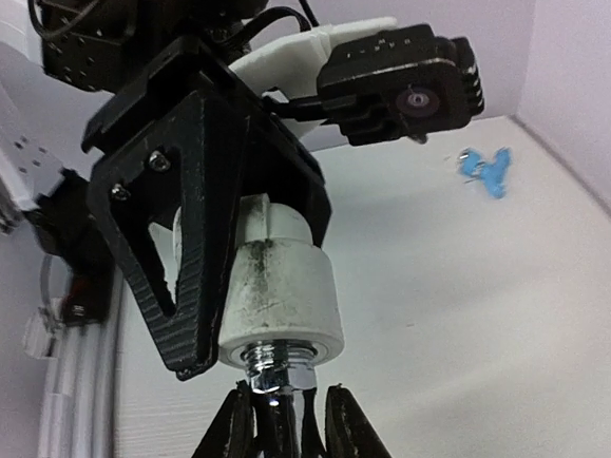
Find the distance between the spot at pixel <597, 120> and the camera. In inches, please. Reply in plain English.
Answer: The camera is separated from the spot at pixel <597, 120> by 17.5 inches.
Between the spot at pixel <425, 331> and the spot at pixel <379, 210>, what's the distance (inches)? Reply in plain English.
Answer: The real-world distance between the spot at pixel <425, 331> and the spot at pixel <379, 210> is approximately 7.3 inches.
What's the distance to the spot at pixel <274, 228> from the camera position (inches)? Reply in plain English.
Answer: The distance from the camera to the spot at pixel <274, 228> is 4.1 inches.
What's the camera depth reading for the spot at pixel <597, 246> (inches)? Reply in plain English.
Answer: From where the picture was taken, the spot at pixel <597, 246> is about 15.4 inches away.
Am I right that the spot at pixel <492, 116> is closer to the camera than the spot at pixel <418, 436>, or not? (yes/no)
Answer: no
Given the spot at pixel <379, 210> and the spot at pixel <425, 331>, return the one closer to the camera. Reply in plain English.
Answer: The spot at pixel <379, 210> and the spot at pixel <425, 331> differ in depth, and the closer of them is the spot at pixel <425, 331>.
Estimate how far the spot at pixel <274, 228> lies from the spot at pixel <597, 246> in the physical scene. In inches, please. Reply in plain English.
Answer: From the spot at pixel <597, 246> to the spot at pixel <274, 228> it is 19.8 inches.
